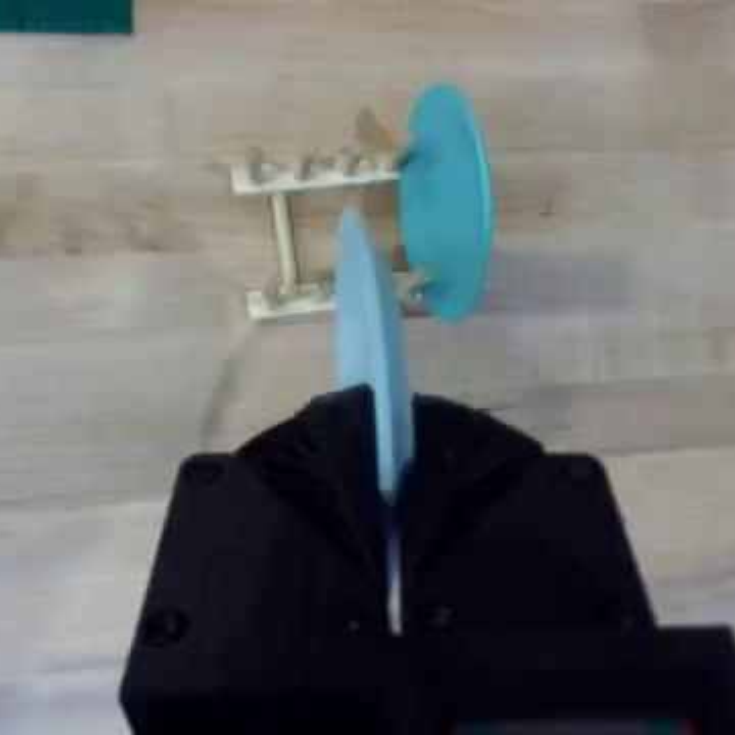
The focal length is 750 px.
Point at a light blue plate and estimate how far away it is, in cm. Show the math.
Position in the image: (446, 190)
Opposite edges: (447, 84), (447, 317)
Span in pixels = 317 − 84 = 233 px
Physical span ≈ 10.9 cm
Distance from the camera = focal length × physical span ÷ span in pixels = 750 × 10.9 ÷ 233 = 35.1 cm
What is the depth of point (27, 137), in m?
0.404
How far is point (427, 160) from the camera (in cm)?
38.0
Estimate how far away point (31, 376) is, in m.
0.403
